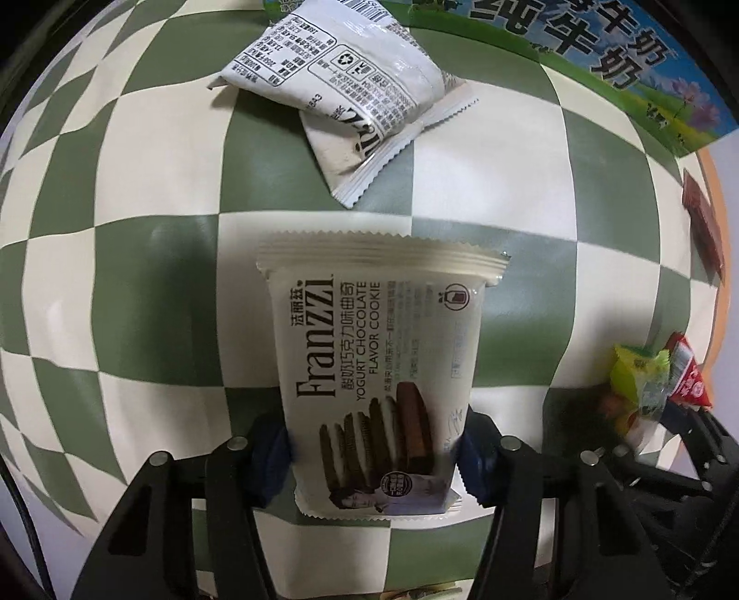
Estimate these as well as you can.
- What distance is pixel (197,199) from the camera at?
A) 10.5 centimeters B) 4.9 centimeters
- A
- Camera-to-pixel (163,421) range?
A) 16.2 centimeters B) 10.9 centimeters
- B
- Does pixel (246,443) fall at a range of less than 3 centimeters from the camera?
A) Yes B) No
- B
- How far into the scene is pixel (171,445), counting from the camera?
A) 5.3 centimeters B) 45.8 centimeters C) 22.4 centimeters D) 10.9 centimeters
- D
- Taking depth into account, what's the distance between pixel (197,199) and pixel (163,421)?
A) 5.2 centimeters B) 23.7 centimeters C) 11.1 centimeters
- C
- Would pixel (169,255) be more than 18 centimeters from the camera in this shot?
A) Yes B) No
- B
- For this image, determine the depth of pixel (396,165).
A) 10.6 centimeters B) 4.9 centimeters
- A
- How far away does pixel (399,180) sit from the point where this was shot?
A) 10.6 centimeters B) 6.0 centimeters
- A
